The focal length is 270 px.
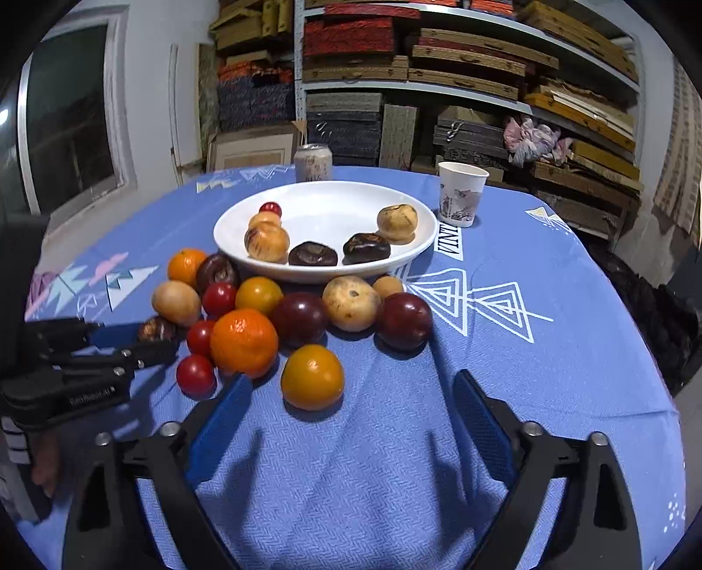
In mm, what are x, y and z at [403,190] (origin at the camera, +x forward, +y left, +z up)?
(467, -94, 203)

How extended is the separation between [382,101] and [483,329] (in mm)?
1341

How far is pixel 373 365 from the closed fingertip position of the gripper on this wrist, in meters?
0.054

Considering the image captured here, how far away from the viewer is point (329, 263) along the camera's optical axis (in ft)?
0.753

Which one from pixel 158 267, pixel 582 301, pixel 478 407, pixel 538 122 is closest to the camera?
pixel 478 407

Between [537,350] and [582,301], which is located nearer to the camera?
[537,350]

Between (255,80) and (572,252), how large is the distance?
1.769 meters

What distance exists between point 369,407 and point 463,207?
0.990ft

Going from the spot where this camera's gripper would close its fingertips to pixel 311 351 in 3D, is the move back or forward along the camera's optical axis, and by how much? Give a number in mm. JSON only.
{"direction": "forward", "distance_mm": 19}

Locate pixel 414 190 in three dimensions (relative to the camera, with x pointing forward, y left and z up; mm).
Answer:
(467, -116, 205)

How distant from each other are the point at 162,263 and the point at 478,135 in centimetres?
134.5

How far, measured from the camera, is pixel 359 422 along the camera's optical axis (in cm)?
14.8

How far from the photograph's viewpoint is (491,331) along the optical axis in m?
0.201

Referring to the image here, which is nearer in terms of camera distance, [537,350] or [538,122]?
[537,350]

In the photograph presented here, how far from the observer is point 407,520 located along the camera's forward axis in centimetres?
10.0

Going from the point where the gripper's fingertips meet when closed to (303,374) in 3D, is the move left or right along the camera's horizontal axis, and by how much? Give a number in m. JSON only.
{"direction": "left", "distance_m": 0.027}

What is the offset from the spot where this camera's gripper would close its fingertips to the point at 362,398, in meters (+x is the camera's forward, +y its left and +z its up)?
(0.031, -0.005, -0.025)

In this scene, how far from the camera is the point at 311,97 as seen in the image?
44.04 inches

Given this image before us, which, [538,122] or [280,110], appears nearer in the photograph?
[538,122]

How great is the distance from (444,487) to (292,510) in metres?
0.080

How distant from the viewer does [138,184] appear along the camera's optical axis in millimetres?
988

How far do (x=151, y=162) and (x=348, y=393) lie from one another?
1586mm

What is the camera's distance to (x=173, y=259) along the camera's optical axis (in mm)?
219

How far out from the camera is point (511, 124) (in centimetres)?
93.3

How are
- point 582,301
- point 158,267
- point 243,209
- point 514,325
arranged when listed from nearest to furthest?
point 514,325
point 582,301
point 158,267
point 243,209

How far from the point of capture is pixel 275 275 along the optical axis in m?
0.216

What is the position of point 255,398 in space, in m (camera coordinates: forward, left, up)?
(0.158, 0.062, -0.064)
